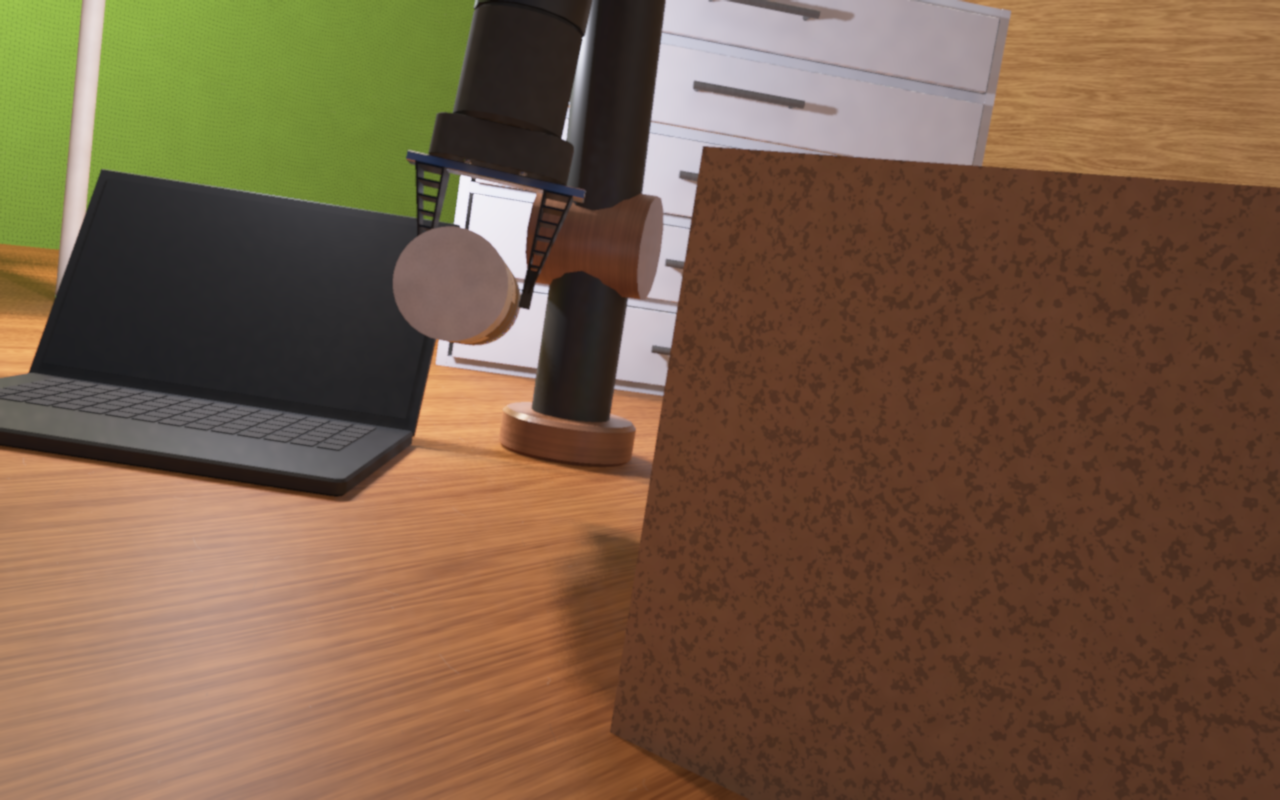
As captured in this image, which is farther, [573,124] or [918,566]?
[573,124]

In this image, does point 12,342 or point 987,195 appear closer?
point 987,195

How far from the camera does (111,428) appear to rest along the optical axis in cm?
75.1

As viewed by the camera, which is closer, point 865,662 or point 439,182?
point 865,662

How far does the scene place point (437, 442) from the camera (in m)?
0.949

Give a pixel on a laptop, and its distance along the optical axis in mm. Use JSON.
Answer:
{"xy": [226, 339], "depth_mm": 932}

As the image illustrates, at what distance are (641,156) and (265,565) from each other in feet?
1.696

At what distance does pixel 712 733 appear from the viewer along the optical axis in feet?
1.286

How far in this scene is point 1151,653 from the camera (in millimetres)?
305

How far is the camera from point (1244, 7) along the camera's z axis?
2668mm

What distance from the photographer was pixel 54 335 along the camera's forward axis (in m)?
0.924

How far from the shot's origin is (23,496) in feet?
1.985

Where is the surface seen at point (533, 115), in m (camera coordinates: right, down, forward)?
(-0.064, -0.171, 0.665)

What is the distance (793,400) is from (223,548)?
13.33 inches

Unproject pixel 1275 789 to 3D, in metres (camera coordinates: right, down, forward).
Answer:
(0.165, 0.101, 0.288)

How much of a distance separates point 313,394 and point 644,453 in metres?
0.312

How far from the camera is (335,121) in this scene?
3197 millimetres

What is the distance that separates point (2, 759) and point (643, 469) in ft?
2.199
